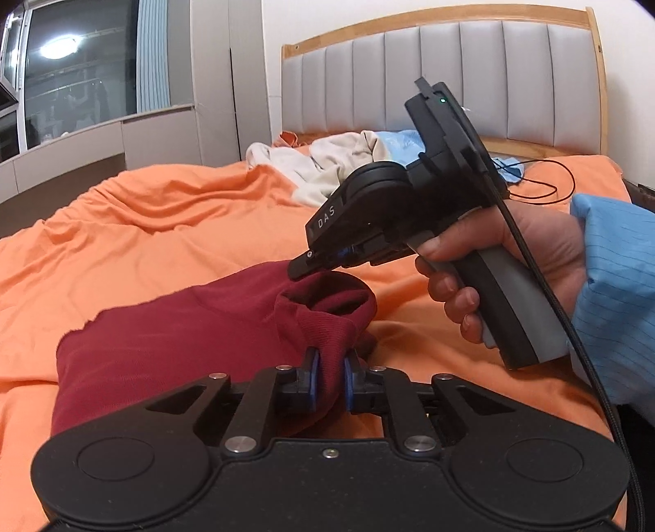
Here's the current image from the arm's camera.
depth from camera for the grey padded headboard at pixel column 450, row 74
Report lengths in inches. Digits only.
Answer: 32.1
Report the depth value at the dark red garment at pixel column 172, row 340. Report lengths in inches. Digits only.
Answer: 8.5
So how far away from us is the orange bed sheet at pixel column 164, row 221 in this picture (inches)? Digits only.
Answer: 26.9
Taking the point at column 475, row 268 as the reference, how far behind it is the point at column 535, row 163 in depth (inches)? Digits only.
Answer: 19.9
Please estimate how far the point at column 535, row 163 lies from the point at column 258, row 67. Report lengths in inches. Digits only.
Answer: 72.6
